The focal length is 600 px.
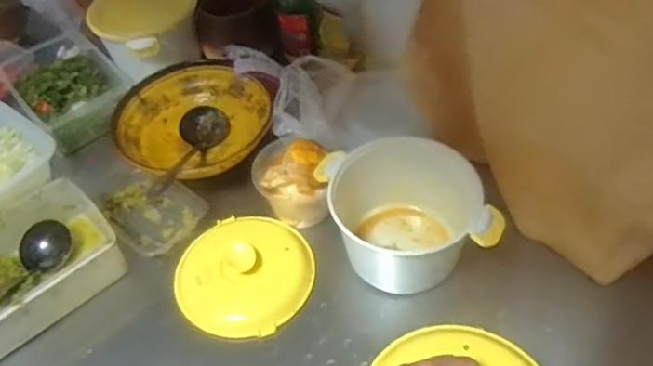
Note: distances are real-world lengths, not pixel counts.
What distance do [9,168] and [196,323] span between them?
0.40 meters

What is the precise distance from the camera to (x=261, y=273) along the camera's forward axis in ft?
2.49

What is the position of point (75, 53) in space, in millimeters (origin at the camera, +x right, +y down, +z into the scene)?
(-465, -241, 1110)

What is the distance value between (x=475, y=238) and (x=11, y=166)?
2.210 ft

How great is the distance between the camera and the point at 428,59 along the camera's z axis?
2.563 feet

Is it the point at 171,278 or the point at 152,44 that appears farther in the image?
the point at 152,44

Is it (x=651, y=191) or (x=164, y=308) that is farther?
(x=164, y=308)

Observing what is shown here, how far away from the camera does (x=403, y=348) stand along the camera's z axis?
0.56 m

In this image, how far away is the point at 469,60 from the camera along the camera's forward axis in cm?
74.6

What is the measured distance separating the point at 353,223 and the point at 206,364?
0.873ft

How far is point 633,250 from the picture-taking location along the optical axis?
702 millimetres

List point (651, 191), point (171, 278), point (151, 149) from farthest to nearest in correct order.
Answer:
point (151, 149), point (171, 278), point (651, 191)

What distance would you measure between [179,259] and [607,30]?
1.906 ft

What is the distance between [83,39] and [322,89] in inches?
21.21

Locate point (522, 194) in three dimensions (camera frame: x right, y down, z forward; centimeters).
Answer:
(25.2, 1.5, 76.9)

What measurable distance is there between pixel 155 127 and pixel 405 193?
411 mm

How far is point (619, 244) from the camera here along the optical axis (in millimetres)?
707

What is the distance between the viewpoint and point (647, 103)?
610mm

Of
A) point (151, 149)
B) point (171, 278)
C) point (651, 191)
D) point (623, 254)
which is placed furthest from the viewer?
point (151, 149)

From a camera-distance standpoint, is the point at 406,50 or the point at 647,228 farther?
the point at 406,50

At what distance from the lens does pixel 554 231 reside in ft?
2.47

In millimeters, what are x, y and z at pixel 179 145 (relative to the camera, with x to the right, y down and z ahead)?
(-233, -60, 950)

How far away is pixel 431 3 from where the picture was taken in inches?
28.63
